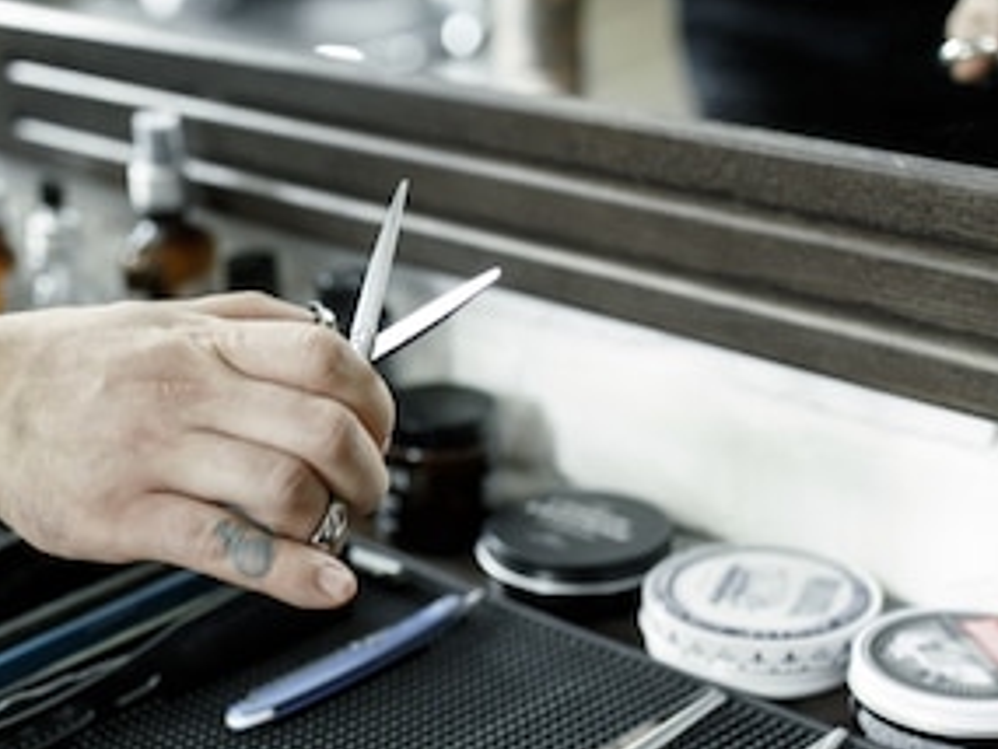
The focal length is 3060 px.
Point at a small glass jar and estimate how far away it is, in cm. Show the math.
Position in the image: (435, 470)
Opposite edges: (425, 551), (449, 383)
Span in the image = √((449 - 425)² + (551 - 383)²) = 170 px
True span ≈ 7.4 cm
Distance from the camera = focal length · true span / span in the image = 3060 · 7.4 / 170 = 133.2 cm
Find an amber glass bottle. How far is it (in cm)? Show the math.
Position in the image: (166, 215)
Opposite edges: (152, 110), (169, 299)
Span in the image = √((169 - 152)² + (299 - 110)²) = 190 px
True span ≈ 8.9 cm
Distance from the camera = focal length · true span / span in the image = 3060 · 8.9 / 190 = 143.3 cm
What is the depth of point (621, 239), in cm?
127.6
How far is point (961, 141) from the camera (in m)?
1.171
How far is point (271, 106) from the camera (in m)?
1.429
